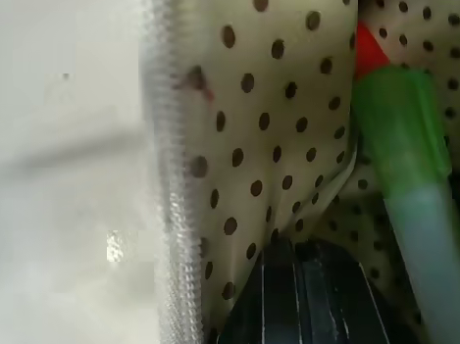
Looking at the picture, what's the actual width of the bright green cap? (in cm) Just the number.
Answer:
1.8
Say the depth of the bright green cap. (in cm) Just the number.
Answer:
8.7
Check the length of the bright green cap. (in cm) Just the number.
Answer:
2.9
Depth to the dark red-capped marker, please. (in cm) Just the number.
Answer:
9.4
